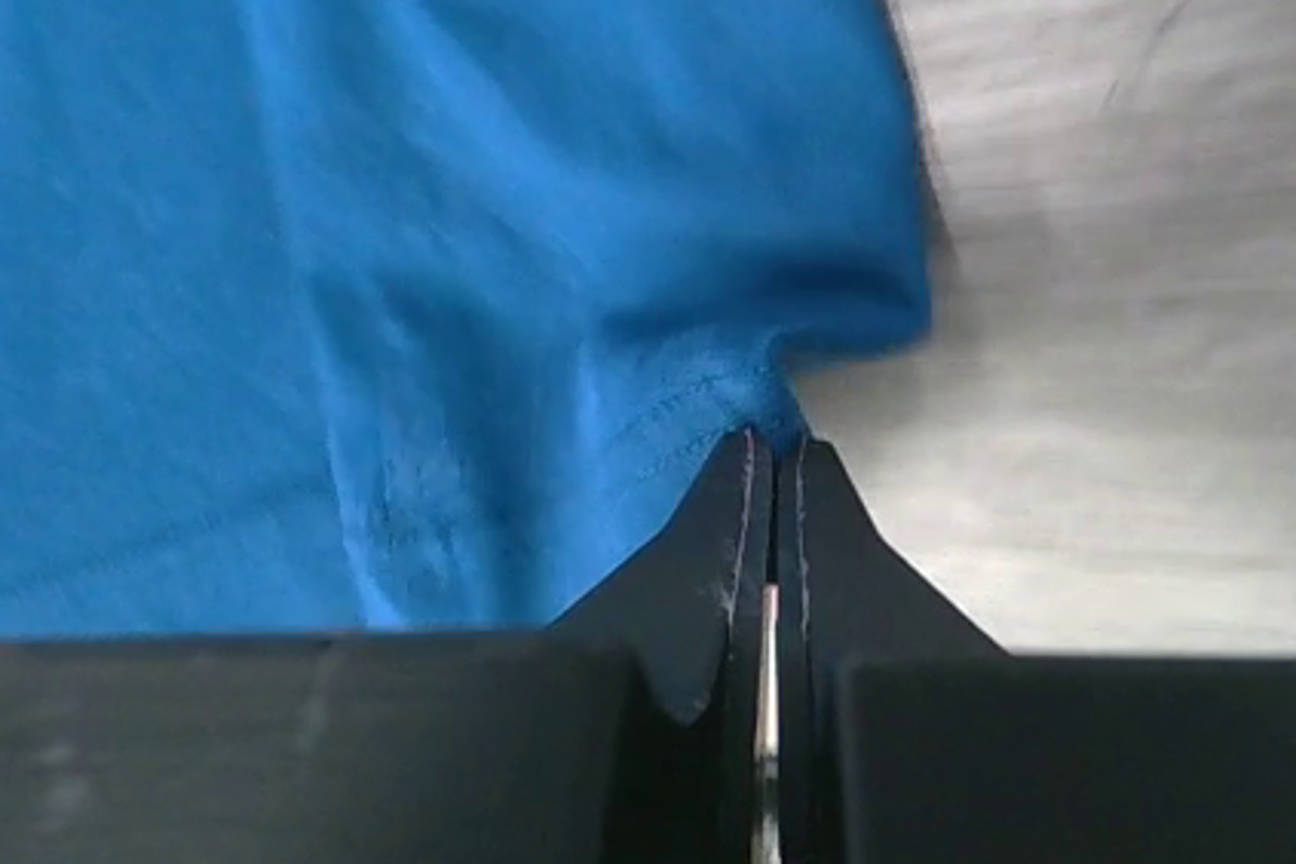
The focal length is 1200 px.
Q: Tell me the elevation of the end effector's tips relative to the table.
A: 0.026 metres
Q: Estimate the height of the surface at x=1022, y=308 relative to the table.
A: 0.000 metres
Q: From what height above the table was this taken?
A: 0.126 metres
